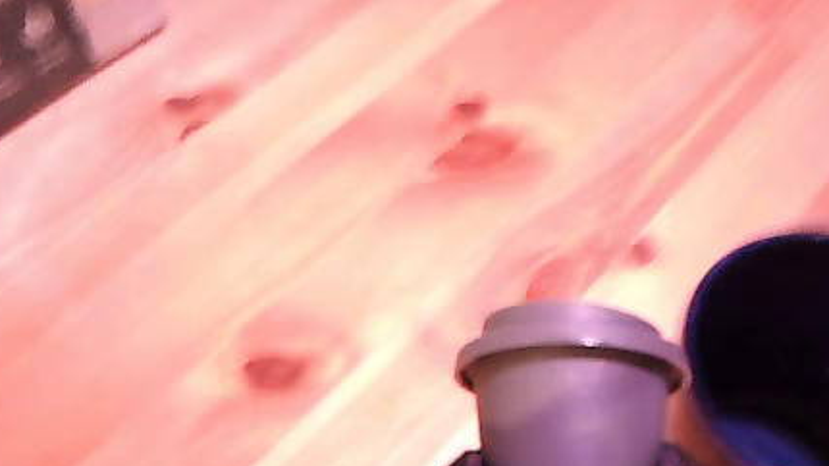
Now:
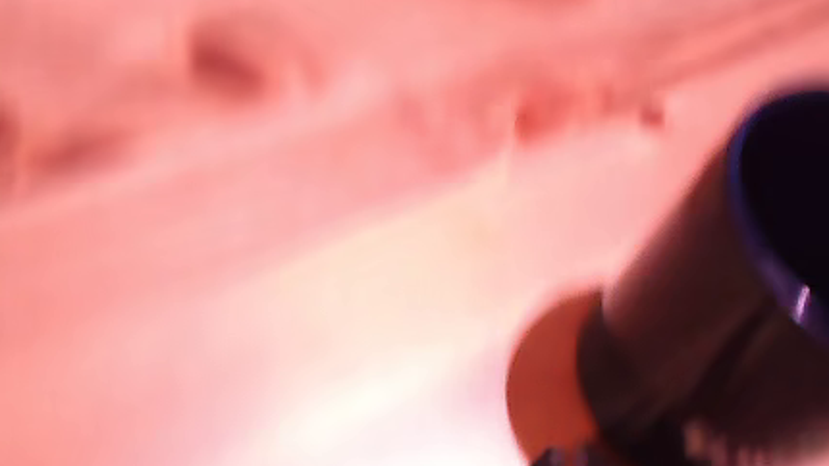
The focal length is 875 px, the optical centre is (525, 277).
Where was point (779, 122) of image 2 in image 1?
[727, 288]
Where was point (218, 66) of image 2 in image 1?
[268, 373]
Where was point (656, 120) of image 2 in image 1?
[649, 251]
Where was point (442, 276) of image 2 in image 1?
out of view
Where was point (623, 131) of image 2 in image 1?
[621, 276]
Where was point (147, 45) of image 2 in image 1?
[207, 378]
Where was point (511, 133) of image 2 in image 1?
hidden
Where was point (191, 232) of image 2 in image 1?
out of view
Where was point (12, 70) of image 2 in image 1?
[113, 448]
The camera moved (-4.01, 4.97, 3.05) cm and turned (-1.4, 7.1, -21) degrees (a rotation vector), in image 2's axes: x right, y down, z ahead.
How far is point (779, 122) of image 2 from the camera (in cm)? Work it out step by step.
Match in image 1: (727, 288)
Lens distortion: small
Without the rotation = (727, 288) rotated by (1.4, -7.1, 21) degrees = (605, 318)
Parallax in y = 318 - 122 = 196 px
Pixels from centre = 318 - 277 = 41 px
Depth = (focal length × move down - pixels from centre × move ahead) / parallax = (875 × 4.97 - 41 × 3.05) / 196 = (4348.75 - 125.05) / 196 = 4223.7 / 196 = 21.5 cm
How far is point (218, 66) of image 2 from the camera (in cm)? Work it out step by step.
Match in image 1: (268, 373)
Lens distortion: small
Without the rotation = (268, 373) rotated by (1.4, -7.1, 21) degrees = (133, 233)
Parallax in y = 233 - 66 = 167 px
Pixels from centre = 233 - 277 = -44 px
Depth = (focal length × move down - pixels from centre × move ahead) / parallax = (875 × 4.97 - (-44) × 3.05) / 167 = (4348.75 - (-134.2)) / 167 = 4482.95 / 167 = 26.8 cm
